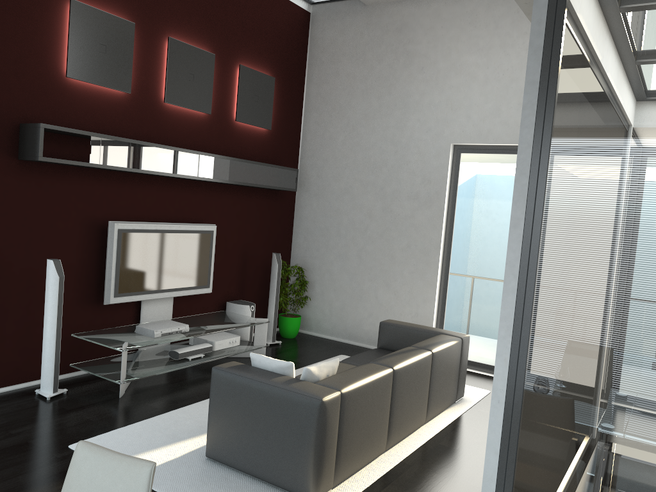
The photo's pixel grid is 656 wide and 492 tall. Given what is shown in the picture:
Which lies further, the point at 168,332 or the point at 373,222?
the point at 373,222

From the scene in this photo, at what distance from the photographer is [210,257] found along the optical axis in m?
6.54

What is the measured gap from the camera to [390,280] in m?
7.36

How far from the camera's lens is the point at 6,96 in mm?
4637

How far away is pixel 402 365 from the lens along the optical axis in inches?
171

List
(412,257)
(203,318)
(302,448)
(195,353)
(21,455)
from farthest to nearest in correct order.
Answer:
(412,257) > (203,318) > (195,353) > (21,455) > (302,448)

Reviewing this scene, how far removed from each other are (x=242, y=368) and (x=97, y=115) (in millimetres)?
3007

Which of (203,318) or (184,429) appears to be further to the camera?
(203,318)

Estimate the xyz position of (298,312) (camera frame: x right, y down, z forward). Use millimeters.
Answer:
(-400, 910, 7796)

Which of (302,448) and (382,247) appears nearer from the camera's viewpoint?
(302,448)

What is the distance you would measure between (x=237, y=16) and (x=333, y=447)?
5251 mm

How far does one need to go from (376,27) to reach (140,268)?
170 inches

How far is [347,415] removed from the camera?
3.66 meters

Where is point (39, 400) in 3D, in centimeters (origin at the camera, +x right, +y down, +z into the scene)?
(-241, 129, 474)

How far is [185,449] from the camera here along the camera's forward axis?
159 inches

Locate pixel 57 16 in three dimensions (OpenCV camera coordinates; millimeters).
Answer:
(-2342, -1986, 4927)

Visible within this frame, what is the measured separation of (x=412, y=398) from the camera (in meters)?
4.54

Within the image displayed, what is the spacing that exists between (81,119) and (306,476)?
378 cm

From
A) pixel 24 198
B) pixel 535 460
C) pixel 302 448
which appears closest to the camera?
pixel 535 460

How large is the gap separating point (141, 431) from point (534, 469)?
124 inches

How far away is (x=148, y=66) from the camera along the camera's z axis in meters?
5.77

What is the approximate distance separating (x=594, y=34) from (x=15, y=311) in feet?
15.9

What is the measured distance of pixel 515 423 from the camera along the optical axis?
6.73 ft
